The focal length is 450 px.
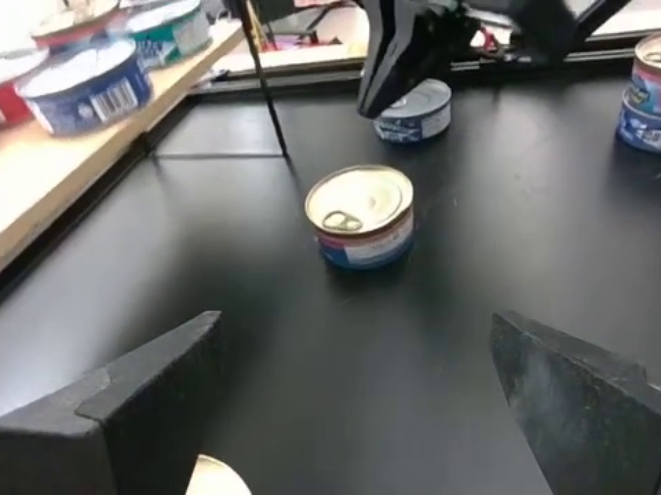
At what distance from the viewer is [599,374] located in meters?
0.072

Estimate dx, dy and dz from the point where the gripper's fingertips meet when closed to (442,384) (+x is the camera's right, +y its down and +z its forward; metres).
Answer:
(0.061, 0.064, 0.163)

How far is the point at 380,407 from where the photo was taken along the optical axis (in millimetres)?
270

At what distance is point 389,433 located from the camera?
257 millimetres

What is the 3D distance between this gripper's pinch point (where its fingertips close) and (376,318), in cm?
21.4

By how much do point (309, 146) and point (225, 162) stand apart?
0.104 meters

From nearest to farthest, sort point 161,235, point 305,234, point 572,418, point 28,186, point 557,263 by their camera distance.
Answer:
1. point 572,418
2. point 28,186
3. point 557,263
4. point 305,234
5. point 161,235

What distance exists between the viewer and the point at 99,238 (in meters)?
0.471

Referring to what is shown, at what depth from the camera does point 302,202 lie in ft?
1.446

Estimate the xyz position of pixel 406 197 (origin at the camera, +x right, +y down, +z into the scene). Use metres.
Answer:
(0.058, -0.038, 0.342)

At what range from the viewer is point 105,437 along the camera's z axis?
56 mm

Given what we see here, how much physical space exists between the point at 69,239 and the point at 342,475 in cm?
40.2

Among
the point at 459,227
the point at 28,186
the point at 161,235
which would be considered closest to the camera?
the point at 28,186

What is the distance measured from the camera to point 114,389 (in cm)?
6.5

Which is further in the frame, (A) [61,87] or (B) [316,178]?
(B) [316,178]

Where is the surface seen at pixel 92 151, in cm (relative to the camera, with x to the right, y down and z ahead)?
(-14.9, -6.0, 27.5)

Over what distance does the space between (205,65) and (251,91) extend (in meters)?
0.304

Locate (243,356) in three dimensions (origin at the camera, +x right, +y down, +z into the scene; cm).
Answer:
(-6.3, 7.9, 31.9)

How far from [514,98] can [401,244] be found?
10.40 inches

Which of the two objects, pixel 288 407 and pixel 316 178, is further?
pixel 316 178

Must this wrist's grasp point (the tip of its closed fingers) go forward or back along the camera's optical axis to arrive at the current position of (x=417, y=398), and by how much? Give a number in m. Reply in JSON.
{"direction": "forward", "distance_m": 0.161}

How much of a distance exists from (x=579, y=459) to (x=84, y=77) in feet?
1.048

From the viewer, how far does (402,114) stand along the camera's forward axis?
1.512 ft

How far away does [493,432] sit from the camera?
247mm

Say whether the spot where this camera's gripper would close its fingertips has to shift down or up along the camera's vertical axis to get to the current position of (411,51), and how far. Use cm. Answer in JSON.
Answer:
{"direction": "up", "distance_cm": 14.6}

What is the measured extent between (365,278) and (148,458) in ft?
0.946

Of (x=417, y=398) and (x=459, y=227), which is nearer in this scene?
(x=417, y=398)
